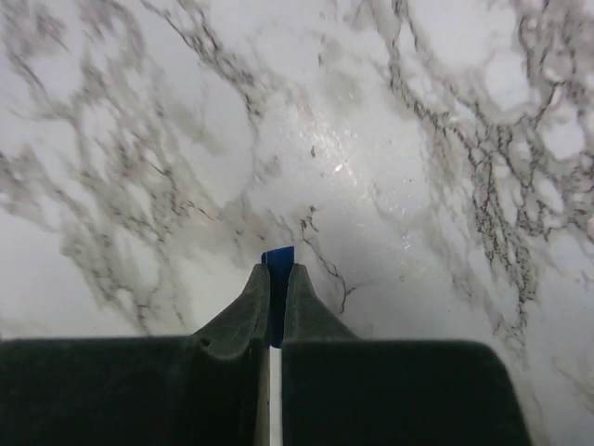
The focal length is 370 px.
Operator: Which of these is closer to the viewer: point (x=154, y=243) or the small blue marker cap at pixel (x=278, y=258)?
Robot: The small blue marker cap at pixel (x=278, y=258), by the look of it.
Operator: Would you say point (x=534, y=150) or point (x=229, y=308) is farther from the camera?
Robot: Point (x=534, y=150) is the farther one.
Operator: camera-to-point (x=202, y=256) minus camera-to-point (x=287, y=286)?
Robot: It's 110 mm farther away.
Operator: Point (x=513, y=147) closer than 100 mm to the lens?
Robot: no
